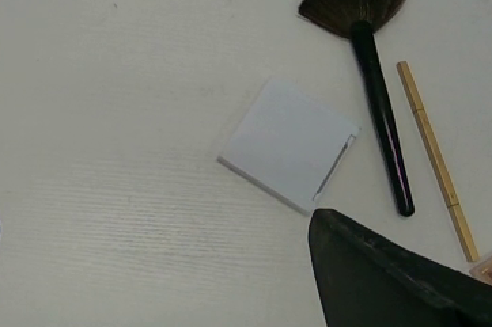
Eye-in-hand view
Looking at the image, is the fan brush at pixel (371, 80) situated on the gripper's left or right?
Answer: Hmm, right.
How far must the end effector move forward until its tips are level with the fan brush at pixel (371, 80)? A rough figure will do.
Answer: It's 8 in.
